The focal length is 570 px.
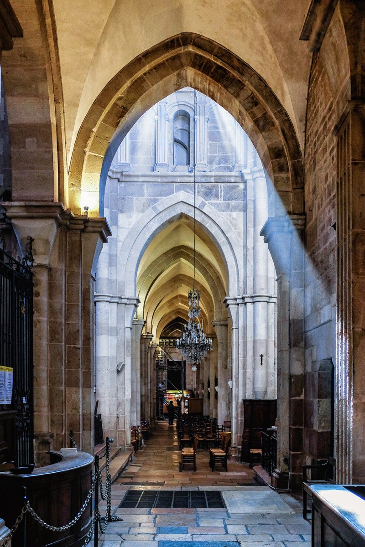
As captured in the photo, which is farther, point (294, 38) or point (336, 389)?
point (294, 38)

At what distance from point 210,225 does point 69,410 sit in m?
10.3

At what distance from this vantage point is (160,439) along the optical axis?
23281mm

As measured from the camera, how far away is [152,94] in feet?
31.0

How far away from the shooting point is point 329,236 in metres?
7.25

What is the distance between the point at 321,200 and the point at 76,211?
3.57 meters

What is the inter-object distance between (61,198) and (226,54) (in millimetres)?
3516

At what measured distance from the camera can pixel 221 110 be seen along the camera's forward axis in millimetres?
18219

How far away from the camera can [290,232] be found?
8992 mm

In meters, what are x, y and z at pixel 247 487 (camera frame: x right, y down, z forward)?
(1.10, 3.66, 9.76)

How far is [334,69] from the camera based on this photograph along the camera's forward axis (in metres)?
5.84

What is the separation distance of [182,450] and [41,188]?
8.26 m

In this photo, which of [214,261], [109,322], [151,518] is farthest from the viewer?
[214,261]

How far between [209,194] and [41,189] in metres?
10.1

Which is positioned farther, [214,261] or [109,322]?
[214,261]

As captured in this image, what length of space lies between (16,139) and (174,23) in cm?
309

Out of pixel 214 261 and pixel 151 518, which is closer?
pixel 151 518

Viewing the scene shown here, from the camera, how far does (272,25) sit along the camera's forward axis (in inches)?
321

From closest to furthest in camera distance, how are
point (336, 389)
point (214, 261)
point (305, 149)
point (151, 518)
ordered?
point (336, 389), point (151, 518), point (305, 149), point (214, 261)

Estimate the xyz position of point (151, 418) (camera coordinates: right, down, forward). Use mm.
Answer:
(-1582, 7440, 29422)

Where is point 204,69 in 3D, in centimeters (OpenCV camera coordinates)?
(35, -333, 936)

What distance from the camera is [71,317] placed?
822 centimetres

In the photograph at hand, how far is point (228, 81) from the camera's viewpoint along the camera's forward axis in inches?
367
